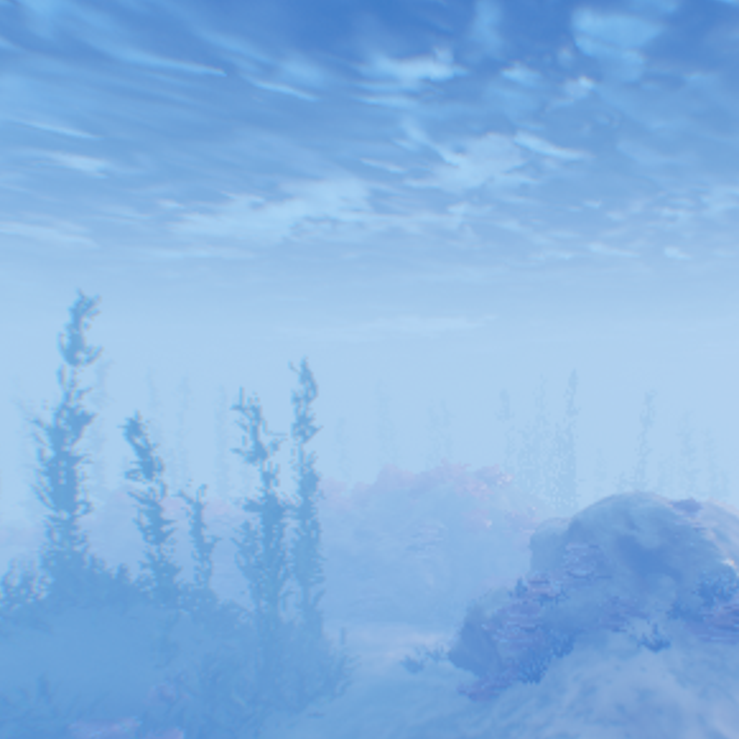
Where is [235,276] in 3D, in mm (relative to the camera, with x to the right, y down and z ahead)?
(-5633, -3877, 41157)

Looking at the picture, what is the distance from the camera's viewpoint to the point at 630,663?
506 inches

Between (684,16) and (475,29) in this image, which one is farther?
(475,29)

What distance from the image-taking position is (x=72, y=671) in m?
17.3

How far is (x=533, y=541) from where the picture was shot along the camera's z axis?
19.4m

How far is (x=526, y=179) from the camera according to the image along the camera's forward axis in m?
22.9

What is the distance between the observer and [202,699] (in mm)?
17061

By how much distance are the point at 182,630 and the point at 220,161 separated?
11.7 m

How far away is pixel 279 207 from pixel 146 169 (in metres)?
4.52

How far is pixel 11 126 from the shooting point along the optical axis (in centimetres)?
2127

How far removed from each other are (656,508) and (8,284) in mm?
38734

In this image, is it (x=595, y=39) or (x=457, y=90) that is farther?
(x=457, y=90)

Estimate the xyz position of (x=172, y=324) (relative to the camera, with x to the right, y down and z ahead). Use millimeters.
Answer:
(-13252, -2497, 64102)

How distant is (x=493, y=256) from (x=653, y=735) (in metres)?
24.6

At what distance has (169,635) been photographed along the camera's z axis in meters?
18.6

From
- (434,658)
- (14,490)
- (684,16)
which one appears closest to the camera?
(684,16)

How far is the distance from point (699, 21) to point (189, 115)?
35.8 feet

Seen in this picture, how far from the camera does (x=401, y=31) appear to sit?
14882 millimetres

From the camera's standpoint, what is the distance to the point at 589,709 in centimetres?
1211

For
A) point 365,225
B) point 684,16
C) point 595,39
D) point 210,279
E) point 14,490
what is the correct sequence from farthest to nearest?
point 14,490 → point 210,279 → point 365,225 → point 595,39 → point 684,16

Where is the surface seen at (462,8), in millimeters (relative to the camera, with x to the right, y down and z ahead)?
(1647, -5516, 13901)

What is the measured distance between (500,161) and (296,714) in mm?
14147

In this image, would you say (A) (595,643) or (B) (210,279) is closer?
(A) (595,643)
